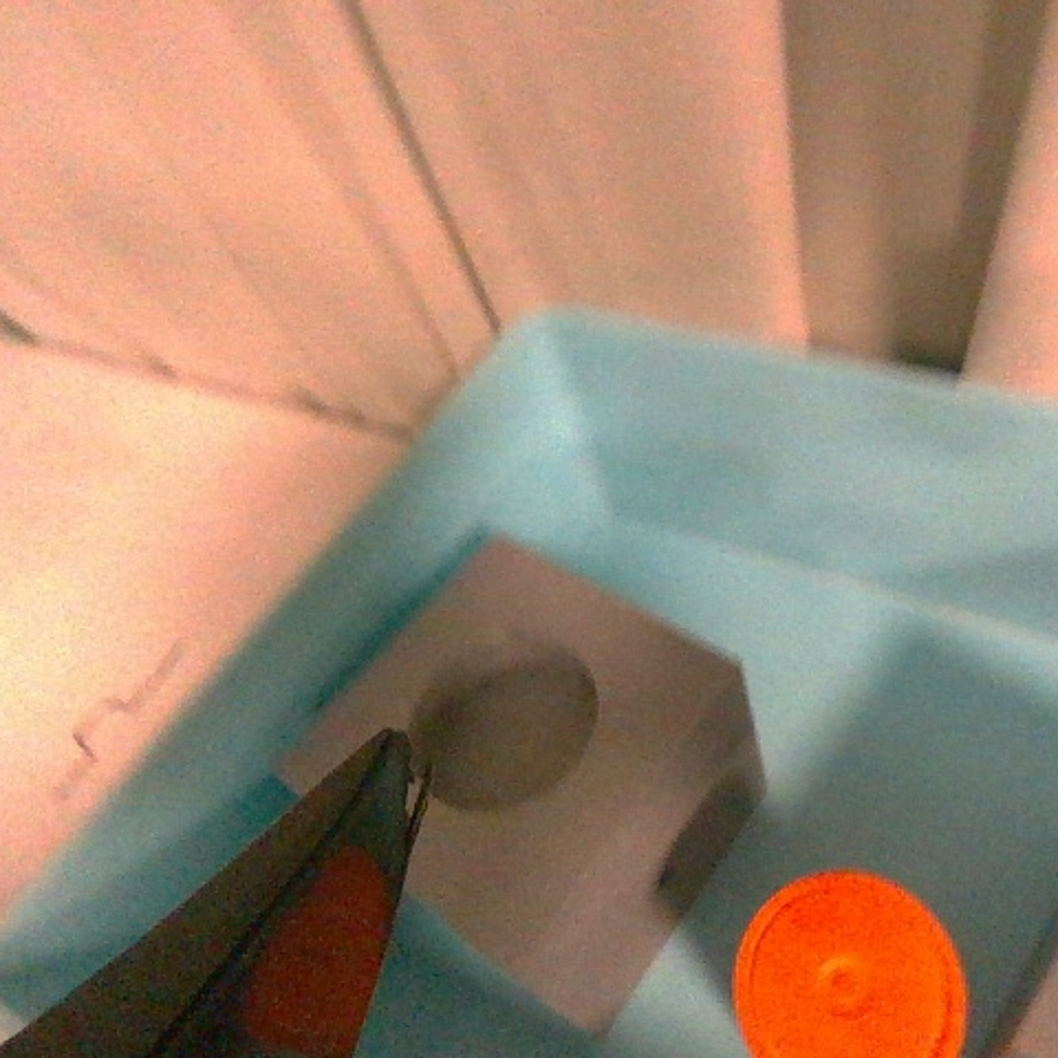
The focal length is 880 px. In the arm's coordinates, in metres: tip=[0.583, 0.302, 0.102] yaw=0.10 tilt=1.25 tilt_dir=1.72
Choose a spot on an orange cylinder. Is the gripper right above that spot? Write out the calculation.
Orange cylinder: pixel (854, 973)
Where the gripper would land: (769, 980)
Offset right in the picture ~ 0.016 m
Offset up in the picture ~ 0.000 m
Picture right, in the arm's axes = (cos(yaw), sin(yaw)) = (cos(0.10), sin(0.10)) = (0.995, 0.100)
Picture up, in the arm's axes = (-sin(yaw), cos(yaw)) = (-0.100, 0.995)
Move = offset right * picture right + offset up * picture up = 0.016 * (0.995, 0.100) + 0.000 * (-0.100, 0.995) = (0.016, 0.002) m
New position = tip + move = (0.583, 0.302) + (0.016, 0.002) = (0.599, 0.304) m
Length of the move = sqrt(0.016**2 + 0.002**2) = 0.016 m
Lined up (within 0.02 m)? 0.016 < 0.02, so yes
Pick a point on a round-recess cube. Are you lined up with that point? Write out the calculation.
Round-recess cube: pixel (523, 772)
Where the gripper would land: (769, 980)
Offset right in the picture ~ -0.056 m
Offset up in the picture ~ 0.049 m
Picture right, in the arm's axes = (cos(yaw), sin(yaw)) = (cos(0.10), sin(0.10)) = (0.995, 0.100)
Picture up, in the arm's axes = (-sin(yaw), cos(yaw)) = (-0.100, 0.995)
Move = offset right * picture right + offset up * picture up = -0.056 * (0.995, 0.100) + 0.049 * (-0.100, 0.995) = (-0.061, 0.043) m
New position = tip + move = (0.583, 0.302) + (-0.061, 0.043) = (0.522, 0.345) m
Length of the move = sqrt((-0.061)**2 + 0.043**2) = 0.075 m
Lined up (within 0.02 m)? 0.075 >= 0.02, so no
